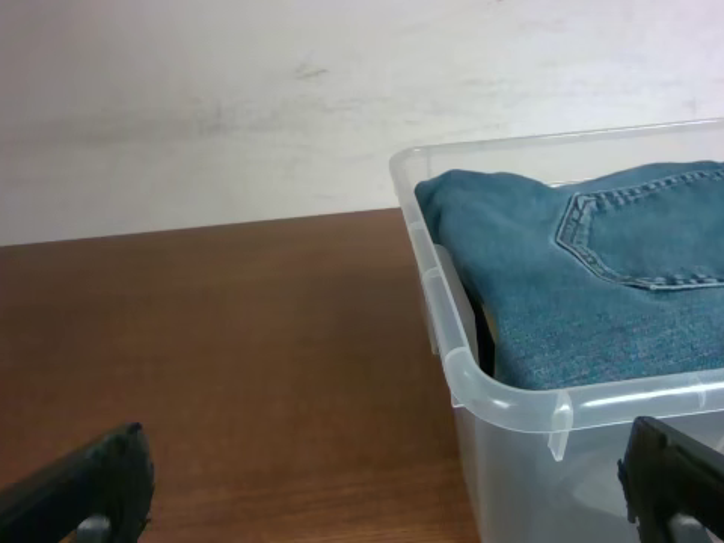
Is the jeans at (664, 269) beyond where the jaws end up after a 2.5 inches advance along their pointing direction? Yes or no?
yes

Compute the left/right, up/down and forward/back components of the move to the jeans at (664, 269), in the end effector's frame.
right 5.5 inches, down 1.4 inches, forward 6.0 inches

